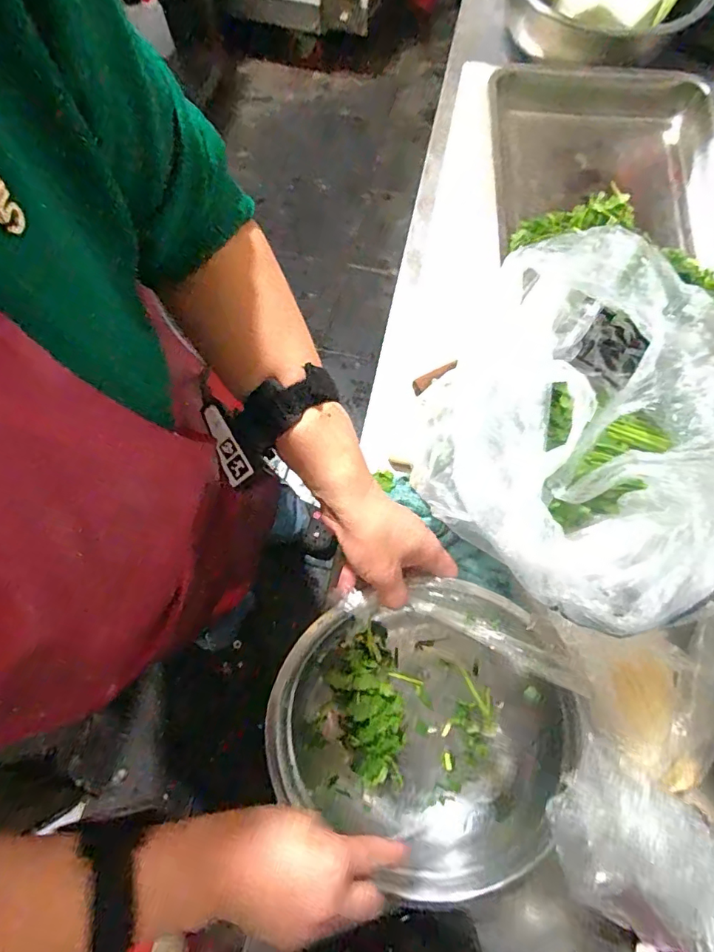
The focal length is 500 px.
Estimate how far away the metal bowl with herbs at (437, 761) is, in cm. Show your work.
Endpoints: (421, 578), (421, 906)
Physical size ≈ 28.5 cm
Size in pixels = 906 − 578 = 328 px
Distance = focal length × physical size / size in pixels = 500 × 28.5 / 328 = 43.4 cm
